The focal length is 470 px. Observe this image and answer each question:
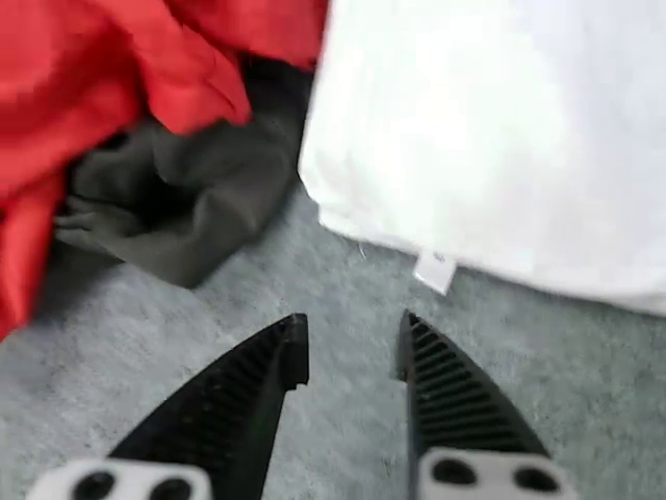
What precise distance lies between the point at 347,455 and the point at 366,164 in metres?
0.136

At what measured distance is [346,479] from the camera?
224mm

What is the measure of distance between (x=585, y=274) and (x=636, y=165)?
52 mm

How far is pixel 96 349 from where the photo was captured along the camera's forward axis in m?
0.223

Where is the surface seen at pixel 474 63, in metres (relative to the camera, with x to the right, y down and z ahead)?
(0.065, -0.078, 0.203)

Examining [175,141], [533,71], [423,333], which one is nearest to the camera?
[423,333]

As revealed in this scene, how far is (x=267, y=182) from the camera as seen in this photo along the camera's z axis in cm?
19.4

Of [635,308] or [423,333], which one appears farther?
[635,308]

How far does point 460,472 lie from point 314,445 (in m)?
0.161

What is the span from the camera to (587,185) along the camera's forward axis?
208mm

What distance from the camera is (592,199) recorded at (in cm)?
20.8

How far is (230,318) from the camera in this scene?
219 millimetres

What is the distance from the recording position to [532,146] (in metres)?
0.206

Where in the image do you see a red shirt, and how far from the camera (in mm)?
(136, 73), 161 mm

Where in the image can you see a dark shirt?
(178, 199)

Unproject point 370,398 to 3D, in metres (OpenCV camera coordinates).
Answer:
(0.023, 0.071, 0.221)

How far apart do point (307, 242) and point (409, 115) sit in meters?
0.071

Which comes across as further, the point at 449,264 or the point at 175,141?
the point at 449,264

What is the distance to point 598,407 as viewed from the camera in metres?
0.219
